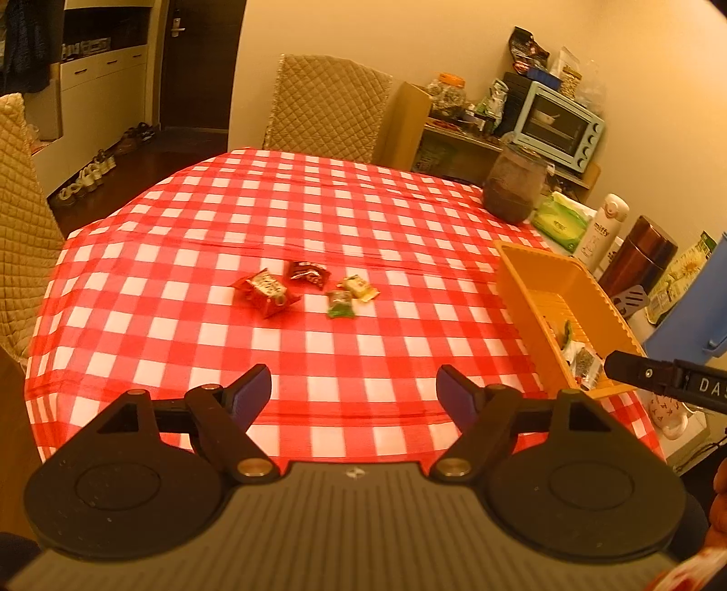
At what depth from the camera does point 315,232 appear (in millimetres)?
491

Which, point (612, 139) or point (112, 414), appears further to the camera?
point (612, 139)

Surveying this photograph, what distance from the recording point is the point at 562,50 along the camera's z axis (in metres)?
1.066

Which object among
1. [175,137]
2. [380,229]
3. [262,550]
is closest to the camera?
[262,550]

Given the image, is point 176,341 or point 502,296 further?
point 502,296

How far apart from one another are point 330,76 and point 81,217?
1632 mm

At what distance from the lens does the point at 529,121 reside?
113.9 centimetres

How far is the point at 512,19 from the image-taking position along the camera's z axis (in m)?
1.068

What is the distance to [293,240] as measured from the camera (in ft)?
1.513

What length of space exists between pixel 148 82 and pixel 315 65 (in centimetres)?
226.0

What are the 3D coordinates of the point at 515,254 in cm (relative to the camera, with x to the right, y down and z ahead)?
(24.6, -4.9, 47.3)

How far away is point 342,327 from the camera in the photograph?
0.368 meters

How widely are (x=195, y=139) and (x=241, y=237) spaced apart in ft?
8.842

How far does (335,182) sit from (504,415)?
61.0 cm

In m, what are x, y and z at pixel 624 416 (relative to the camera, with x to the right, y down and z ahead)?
(0.386, 0.184, 0.342)

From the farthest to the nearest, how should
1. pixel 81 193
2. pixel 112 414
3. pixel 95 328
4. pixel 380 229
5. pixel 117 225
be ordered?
pixel 81 193 → pixel 380 229 → pixel 117 225 → pixel 95 328 → pixel 112 414

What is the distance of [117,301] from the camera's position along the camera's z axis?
1.026ft

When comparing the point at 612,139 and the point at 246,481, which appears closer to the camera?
the point at 246,481

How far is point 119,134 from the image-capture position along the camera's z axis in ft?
6.783

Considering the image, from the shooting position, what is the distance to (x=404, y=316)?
0.402 m

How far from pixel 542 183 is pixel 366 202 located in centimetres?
40.7

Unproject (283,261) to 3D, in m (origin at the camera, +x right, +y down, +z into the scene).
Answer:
(-0.089, -0.033, 0.425)

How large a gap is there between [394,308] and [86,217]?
79.49 inches
